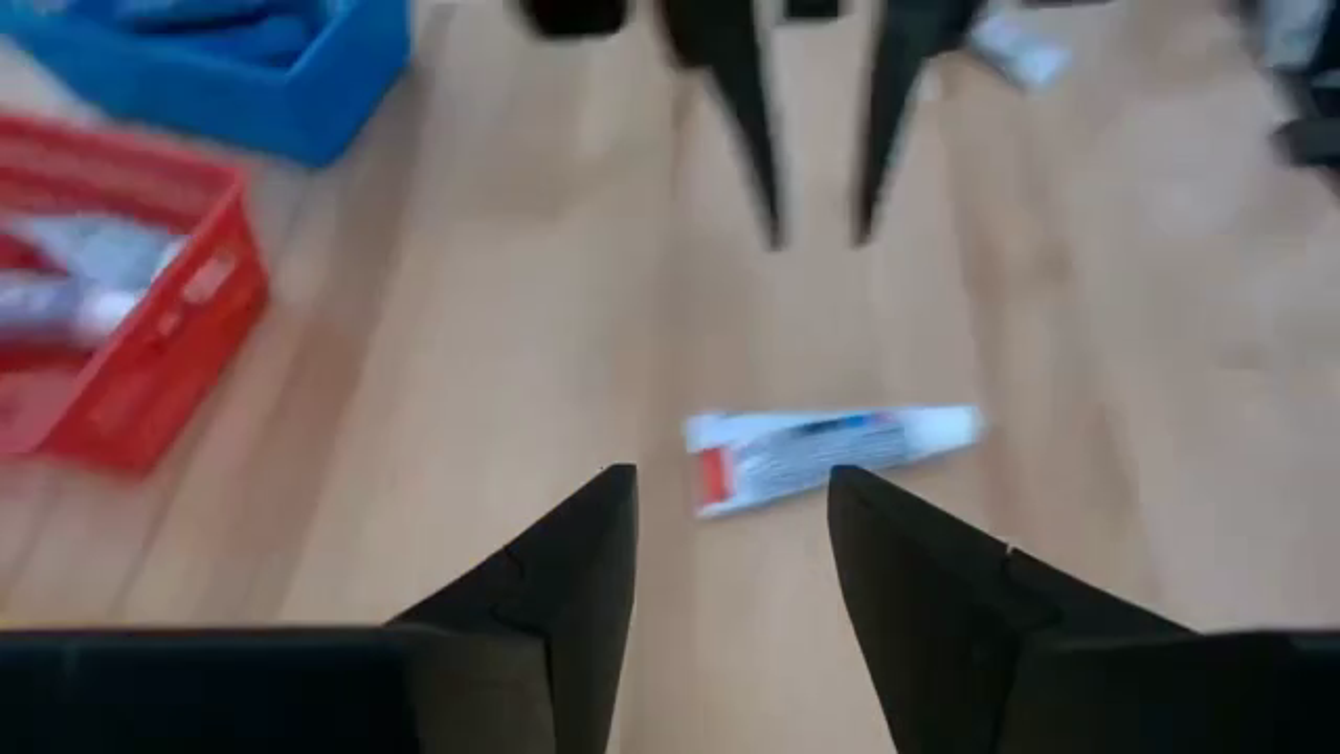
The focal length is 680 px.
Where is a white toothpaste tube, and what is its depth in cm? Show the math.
Location: (765, 453)
Endpoints: (697, 467), (982, 421)
Span in pixels = √((982 - 697)² + (467 - 421)²) = 289 px
Physical span ≈ 10.3 cm
Depth = focal length × physical span / span in pixels = 680 × 10.3 / 289 = 24.2 cm
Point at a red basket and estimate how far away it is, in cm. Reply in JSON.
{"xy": [95, 407], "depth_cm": 19.6}
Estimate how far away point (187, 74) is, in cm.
26.4
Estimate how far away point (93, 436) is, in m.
0.200
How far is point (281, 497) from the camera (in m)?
0.233
